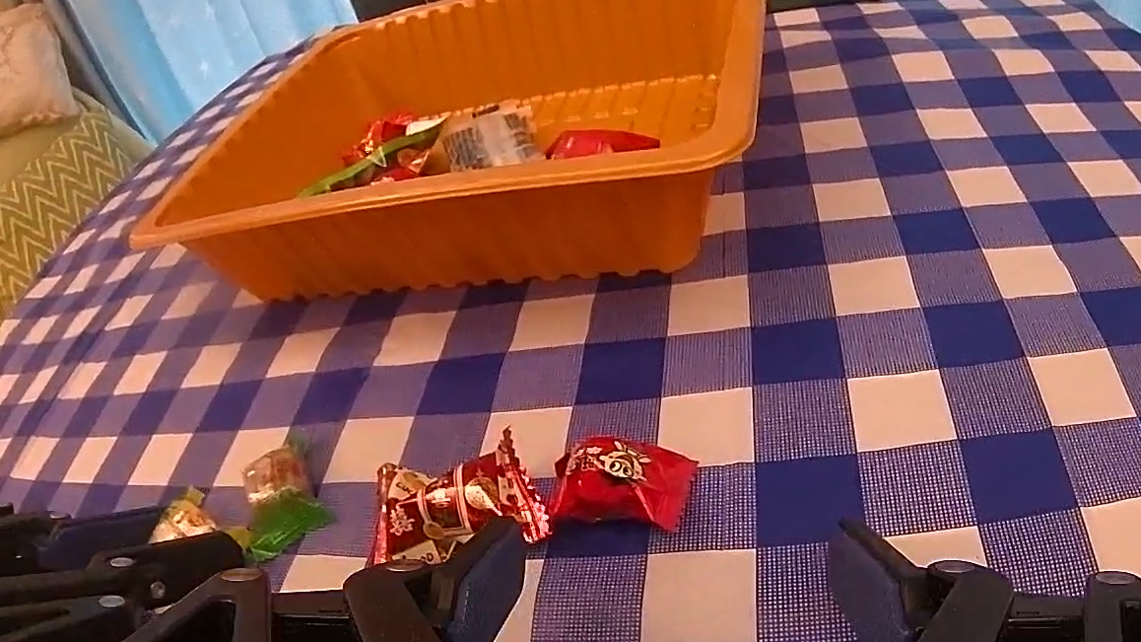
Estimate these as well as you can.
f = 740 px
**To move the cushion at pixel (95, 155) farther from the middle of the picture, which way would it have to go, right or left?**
left

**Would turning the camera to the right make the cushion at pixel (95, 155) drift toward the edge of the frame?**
yes

